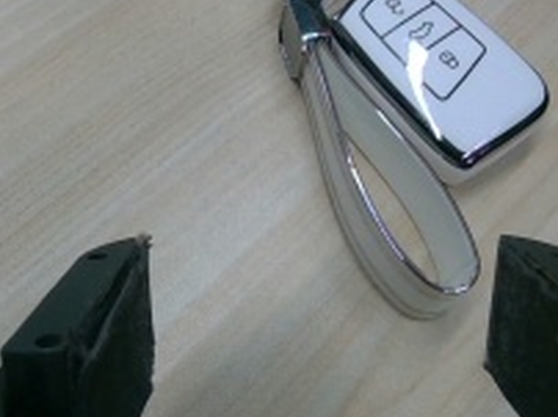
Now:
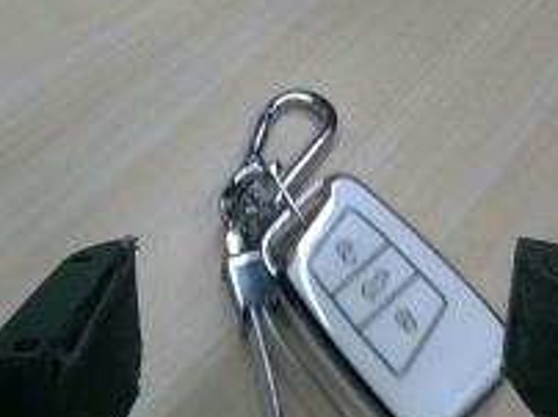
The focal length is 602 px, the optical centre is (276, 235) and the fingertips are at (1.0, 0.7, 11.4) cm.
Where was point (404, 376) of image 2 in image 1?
[447, 100]
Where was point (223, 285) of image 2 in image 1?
[279, 47]
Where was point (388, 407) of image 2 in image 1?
[430, 127]
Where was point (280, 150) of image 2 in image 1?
out of view
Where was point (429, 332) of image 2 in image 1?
[471, 69]
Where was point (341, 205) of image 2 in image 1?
out of view
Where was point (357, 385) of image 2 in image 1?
[401, 108]
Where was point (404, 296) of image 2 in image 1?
[448, 42]
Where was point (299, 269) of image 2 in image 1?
[352, 17]
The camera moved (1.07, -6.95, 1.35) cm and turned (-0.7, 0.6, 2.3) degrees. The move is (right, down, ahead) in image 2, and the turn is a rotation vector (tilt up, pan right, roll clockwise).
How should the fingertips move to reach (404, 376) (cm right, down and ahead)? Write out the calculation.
Match in image 1: (447, 100)
Lens distortion: small
Without the rotation = (447, 100) rotated by (0.7, -0.6, -2.3) degrees = (435, 86)
Parallax in y = 86 - 376 = -290 px
Pixels from centre = 86 - 235 = -149 px
Depth = (focal length * move down - pixels from centre * move ahead) / parallax = (602 * (-6.95) - (-149) * 1.35) / (-290) = (-4183.9 - (-201.15)) / (-290) = -3982.75 / (-290) = 13.7 cm
Right of the camera = (x - centre x) * depth / focal length = (404 - 276) * 13.7 / 602 = 2.9 cm
Down from the camera = (y - centre y) * depth / focal length = (376 - 235) * 13.7 / 602 = 3.2 cm
Offset = (right, down, depth) - fingertips = (2.9, 3.2, 13.7) - (1.0, 0.7, 11.4) = (1.9, 2.5, 2.3) cm
Between the fingers? no
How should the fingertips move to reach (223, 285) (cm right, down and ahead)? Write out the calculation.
Match in image 1: (279, 47)
Lens distortion: small
Without the rotation = (279, 47) rotated by (0.7, -0.6, -2.3) degrees = (265, 39)
Parallax in y = 39 - 285 = -246 px
Pixels from centre = 39 - 235 = -196 px
Depth = (focal length * move down - pixels from centre * move ahead) / parallax = (602 * (-6.95) - (-196) * 1.35) / (-246) = (-4183.9 - (-264.6)) / (-246) = -3919.3 / (-246) = 15.9 cm
Right of the camera = (x - centre x) * depth / focal length = (223 - 276) * 15.9 / 602 = -1.4 cm
Down from the camera = (y - centre y) * depth / focal length = (285 - 235) * 15.9 / 602 = 1.3 cm
Offset = (right, down, depth) - fingertips = (-1.4, 1.3, 15.9) - (1.0, 0.7, 11.4) = (-2.4, 0.6, 4.5) cm
Between the fingers? no
